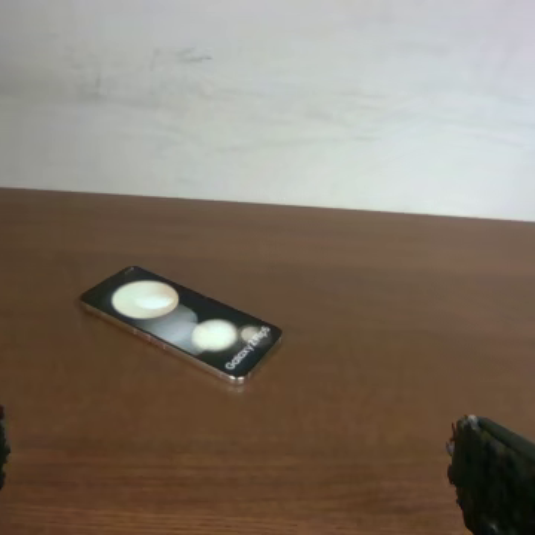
Are my finger tips less than 20 centimeters off from the phone? -> no
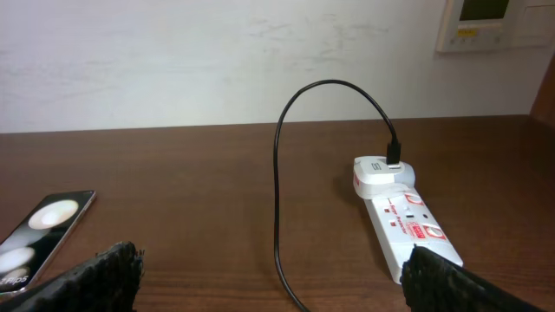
Are my finger tips less than 67 centimeters off from the phone? -> yes
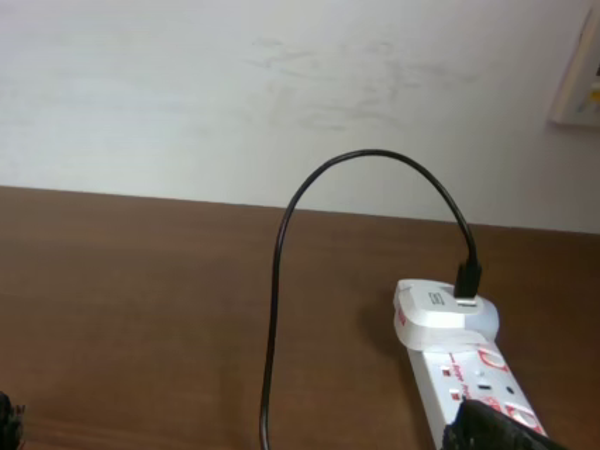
Are my finger tips less than 65 centimeters off from the white adapter at x=445, y=328? -> yes
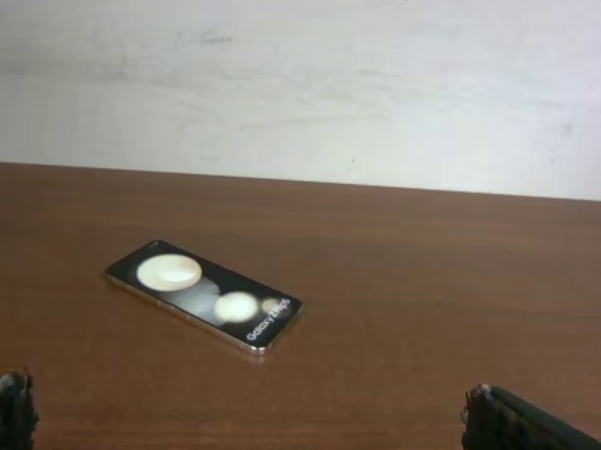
Are my finger tips less than 20 centimeters off from the phone? -> no
